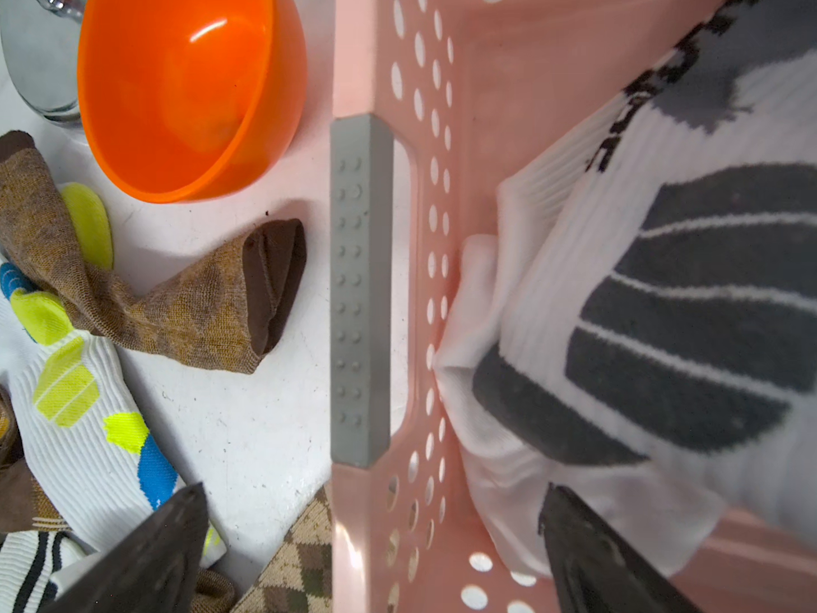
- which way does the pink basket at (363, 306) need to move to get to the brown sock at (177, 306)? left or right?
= left
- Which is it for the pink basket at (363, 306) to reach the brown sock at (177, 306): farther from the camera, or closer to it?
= farther
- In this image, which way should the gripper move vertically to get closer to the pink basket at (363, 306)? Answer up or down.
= up
